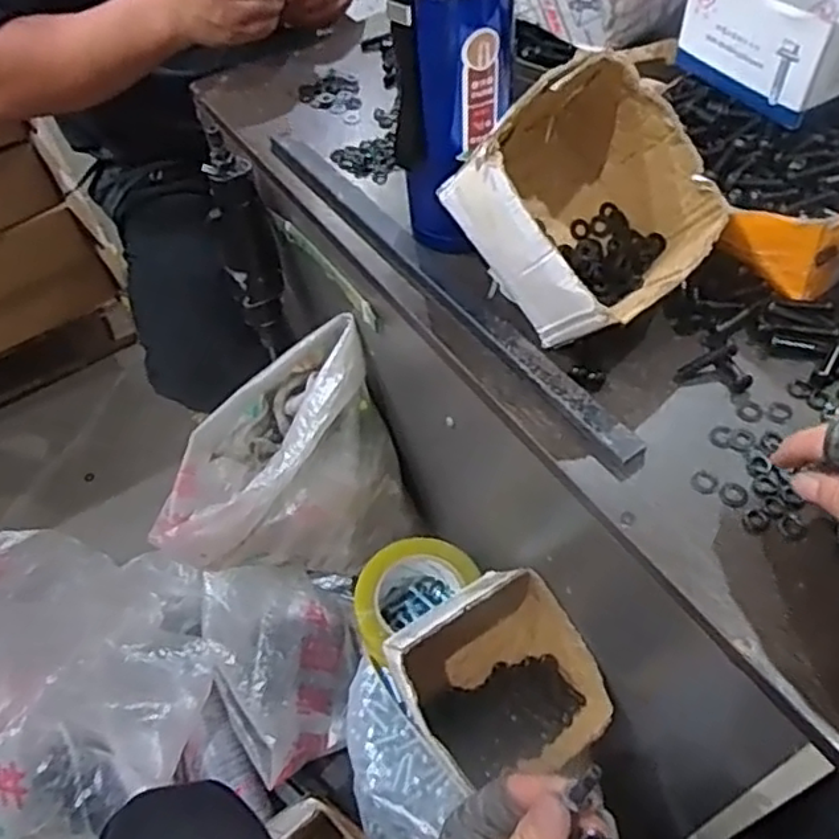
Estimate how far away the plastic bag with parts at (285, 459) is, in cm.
76.8
